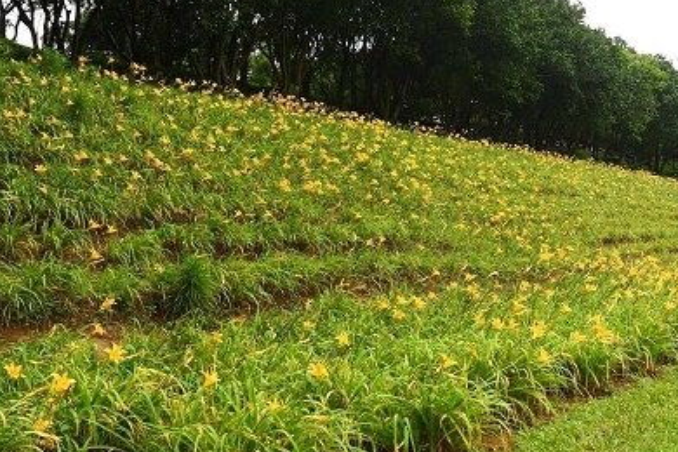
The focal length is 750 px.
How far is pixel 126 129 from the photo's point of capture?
786cm

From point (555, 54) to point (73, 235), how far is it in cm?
2394

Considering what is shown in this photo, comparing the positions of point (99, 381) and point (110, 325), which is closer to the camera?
point (99, 381)

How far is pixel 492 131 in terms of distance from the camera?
32.8 metres

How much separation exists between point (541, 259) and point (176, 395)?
210 inches

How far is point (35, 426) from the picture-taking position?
9.33 feet

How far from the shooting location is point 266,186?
299 inches

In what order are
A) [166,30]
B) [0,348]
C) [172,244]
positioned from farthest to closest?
[166,30] > [172,244] > [0,348]

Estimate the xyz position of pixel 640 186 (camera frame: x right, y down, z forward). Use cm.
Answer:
(662, -87, 1607)

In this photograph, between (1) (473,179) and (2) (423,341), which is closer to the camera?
(2) (423,341)

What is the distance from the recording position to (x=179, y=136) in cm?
820

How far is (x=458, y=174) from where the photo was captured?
10837 mm

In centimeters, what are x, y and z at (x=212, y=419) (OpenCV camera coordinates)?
(-51, 79, 308)

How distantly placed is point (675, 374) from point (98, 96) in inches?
260

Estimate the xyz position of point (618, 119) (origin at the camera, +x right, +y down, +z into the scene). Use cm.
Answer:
(1152, -443, 3046)

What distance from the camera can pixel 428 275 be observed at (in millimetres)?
6833

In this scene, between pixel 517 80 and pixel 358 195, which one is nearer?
pixel 358 195

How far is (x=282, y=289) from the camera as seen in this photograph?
5.81 metres

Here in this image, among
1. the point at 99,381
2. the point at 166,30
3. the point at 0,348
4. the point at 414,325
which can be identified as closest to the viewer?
the point at 99,381

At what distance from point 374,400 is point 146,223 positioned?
351 centimetres

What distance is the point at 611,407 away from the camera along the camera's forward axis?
402cm

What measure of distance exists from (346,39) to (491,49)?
14.5 ft

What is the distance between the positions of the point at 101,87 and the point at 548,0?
23034mm
